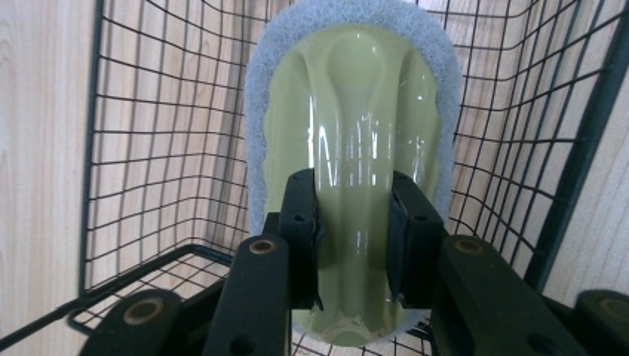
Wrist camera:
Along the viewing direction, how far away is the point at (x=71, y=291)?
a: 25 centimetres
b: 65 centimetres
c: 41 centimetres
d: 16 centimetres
a: 25 centimetres
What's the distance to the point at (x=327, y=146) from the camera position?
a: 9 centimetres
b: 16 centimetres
a: 9 centimetres
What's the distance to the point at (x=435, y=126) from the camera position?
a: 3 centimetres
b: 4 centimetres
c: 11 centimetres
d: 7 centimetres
c: 11 centimetres
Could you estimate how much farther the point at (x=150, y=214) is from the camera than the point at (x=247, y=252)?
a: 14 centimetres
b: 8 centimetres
a: 14 centimetres
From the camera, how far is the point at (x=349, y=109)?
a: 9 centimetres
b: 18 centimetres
a: 9 centimetres
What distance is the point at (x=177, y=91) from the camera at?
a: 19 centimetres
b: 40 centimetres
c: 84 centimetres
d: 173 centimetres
a: 19 centimetres
